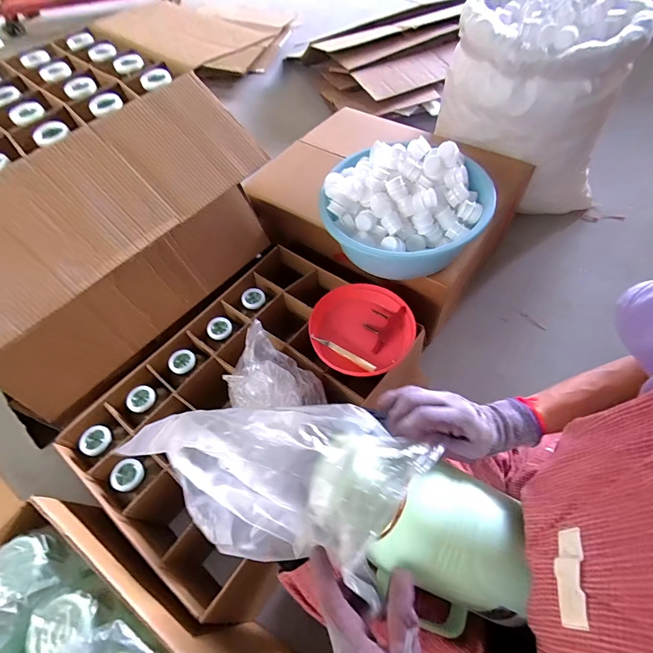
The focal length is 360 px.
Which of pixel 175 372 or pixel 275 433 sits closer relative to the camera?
pixel 275 433

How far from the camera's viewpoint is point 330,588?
1.037ft

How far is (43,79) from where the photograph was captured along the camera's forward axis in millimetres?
754

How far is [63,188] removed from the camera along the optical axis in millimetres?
584

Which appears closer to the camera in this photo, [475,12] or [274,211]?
[274,211]

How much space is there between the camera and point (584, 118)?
1030mm

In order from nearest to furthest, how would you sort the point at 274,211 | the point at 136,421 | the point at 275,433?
the point at 275,433
the point at 136,421
the point at 274,211

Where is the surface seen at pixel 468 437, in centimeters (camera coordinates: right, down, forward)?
(14.4, 11.3, 36.4)

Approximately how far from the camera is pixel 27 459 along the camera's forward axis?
85.1 centimetres

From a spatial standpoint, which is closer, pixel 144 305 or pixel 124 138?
pixel 124 138

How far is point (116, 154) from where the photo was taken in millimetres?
620

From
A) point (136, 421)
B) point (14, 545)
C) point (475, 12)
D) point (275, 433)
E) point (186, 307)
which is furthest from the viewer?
point (475, 12)

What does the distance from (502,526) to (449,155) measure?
0.73m

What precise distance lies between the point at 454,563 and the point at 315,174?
44.10 inches

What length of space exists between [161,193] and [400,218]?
0.48 m

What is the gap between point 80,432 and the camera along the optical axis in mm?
731

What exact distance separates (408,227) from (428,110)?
1564mm

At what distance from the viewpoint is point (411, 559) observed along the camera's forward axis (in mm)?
321

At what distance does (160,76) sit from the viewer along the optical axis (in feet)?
2.33

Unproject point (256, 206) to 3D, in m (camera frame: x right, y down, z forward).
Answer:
(-0.202, -0.346, 1.030)

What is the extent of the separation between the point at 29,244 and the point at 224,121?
398mm

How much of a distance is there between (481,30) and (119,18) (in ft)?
3.44

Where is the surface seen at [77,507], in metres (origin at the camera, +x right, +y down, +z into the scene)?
(-0.466, 0.339, 0.667)
